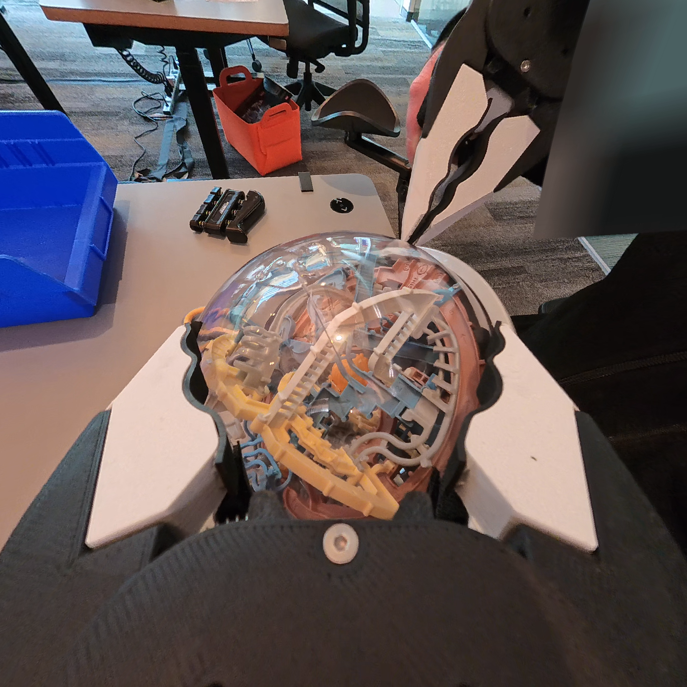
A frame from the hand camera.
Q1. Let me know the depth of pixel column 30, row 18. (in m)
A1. About 2.221 m.

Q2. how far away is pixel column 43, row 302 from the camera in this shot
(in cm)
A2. About 27.3 cm.

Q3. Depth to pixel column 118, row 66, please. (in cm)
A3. About 203.9 cm.

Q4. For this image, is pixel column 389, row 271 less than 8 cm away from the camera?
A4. No.

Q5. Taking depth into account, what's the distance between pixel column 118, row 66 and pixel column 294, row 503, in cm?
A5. About 320.6 cm.

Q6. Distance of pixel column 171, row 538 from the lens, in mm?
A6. About 58 mm.

